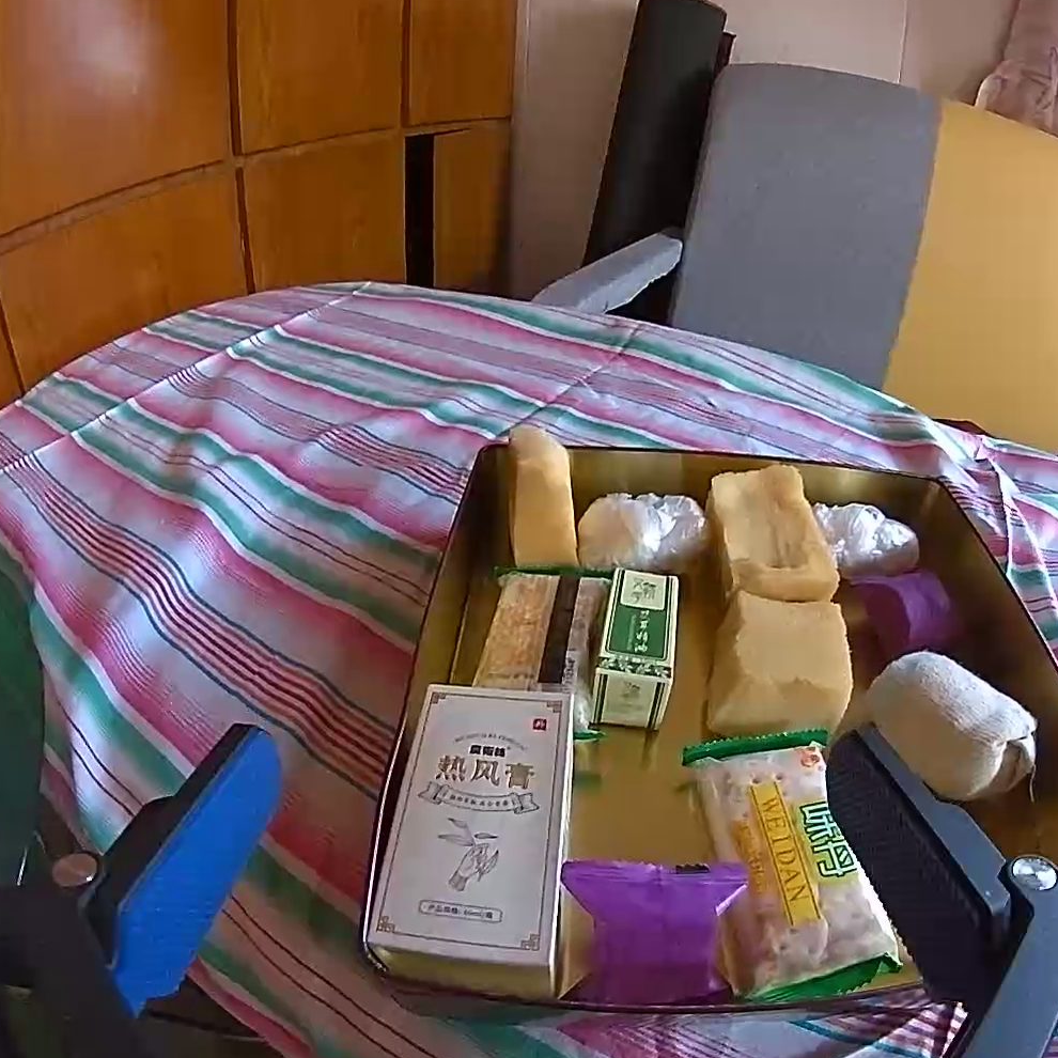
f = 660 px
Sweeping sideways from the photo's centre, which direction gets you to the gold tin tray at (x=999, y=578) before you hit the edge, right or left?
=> Right.
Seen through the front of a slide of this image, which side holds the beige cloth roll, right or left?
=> Right.
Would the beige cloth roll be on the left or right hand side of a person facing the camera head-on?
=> Left.
